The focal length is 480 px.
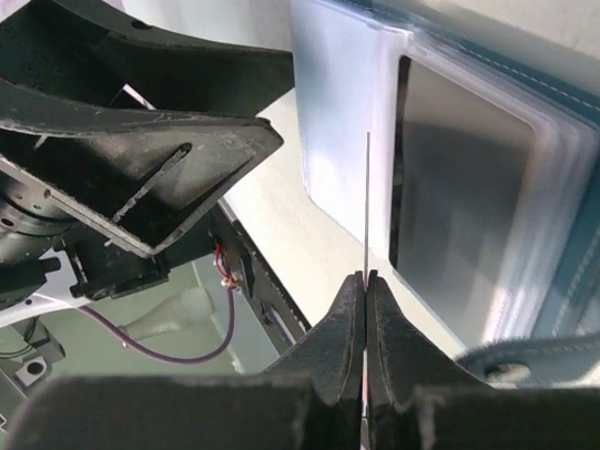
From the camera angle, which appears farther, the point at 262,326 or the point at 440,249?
the point at 262,326

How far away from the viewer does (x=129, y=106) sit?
254 millimetres

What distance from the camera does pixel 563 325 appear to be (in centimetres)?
12.0

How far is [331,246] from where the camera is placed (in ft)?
0.917

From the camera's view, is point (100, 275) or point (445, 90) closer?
point (445, 90)

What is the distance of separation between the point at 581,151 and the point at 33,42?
0.226 metres

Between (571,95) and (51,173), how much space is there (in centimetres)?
18.8

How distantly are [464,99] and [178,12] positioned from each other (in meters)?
0.343

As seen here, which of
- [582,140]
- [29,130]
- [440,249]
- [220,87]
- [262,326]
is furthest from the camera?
[262,326]

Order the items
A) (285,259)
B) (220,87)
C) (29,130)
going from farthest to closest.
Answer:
(285,259) > (220,87) > (29,130)

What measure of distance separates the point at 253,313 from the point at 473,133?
19.79 inches

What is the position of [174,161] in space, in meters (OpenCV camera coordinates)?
(-0.049, -0.025, 0.200)

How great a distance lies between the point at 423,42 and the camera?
0.425 feet

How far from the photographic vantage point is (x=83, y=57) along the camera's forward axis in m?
0.236

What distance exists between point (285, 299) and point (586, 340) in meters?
0.323

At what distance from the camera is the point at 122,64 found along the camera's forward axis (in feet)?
0.781

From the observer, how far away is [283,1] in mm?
221

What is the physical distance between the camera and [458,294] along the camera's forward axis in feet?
0.489

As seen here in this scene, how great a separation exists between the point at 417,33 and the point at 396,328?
0.087 m

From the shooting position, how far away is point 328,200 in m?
0.215

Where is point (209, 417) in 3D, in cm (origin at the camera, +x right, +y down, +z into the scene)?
(-0.6, 1.3, 3.3)

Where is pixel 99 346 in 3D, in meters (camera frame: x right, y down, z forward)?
(-0.425, 0.262, 1.097)
